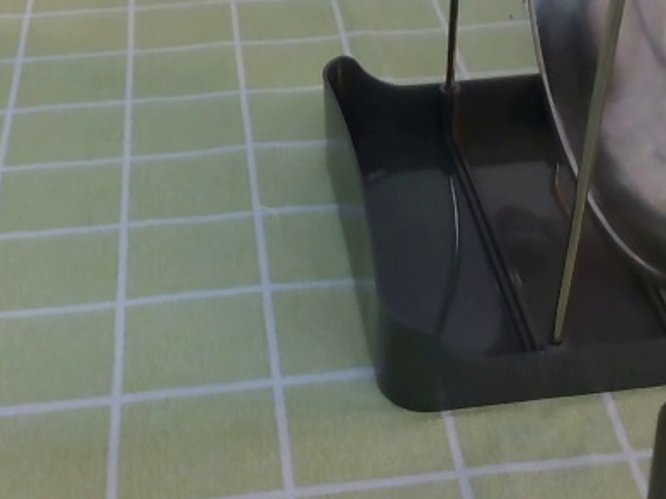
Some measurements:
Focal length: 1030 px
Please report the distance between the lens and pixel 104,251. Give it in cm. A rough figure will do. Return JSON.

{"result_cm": 38}

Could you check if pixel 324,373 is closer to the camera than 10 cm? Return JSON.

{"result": false}

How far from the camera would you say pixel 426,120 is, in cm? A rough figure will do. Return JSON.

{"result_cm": 42}

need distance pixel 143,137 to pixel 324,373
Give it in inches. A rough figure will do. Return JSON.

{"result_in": 6}

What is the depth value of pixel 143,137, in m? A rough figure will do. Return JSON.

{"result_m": 0.43}

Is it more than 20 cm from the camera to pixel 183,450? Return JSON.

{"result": true}

